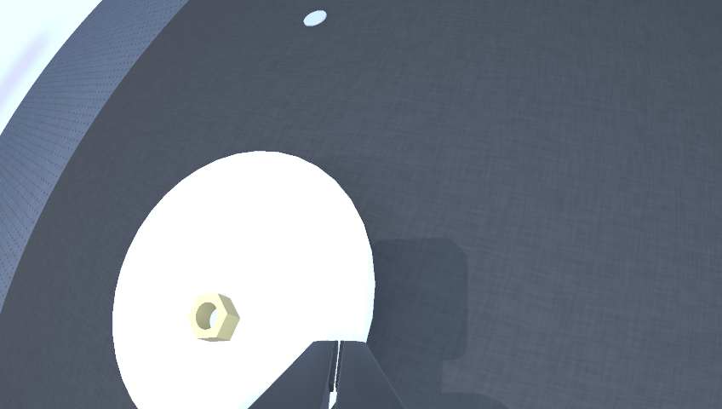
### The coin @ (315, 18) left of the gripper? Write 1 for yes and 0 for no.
1

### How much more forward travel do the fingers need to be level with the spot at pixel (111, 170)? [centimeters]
Approximately 19.4 cm.

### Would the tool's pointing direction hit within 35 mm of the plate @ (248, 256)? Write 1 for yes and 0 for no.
0

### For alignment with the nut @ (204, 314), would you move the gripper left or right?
Left.

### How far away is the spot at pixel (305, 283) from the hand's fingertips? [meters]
Approximately 0.072 m.

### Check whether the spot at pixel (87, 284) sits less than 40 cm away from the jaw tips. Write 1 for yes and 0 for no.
1

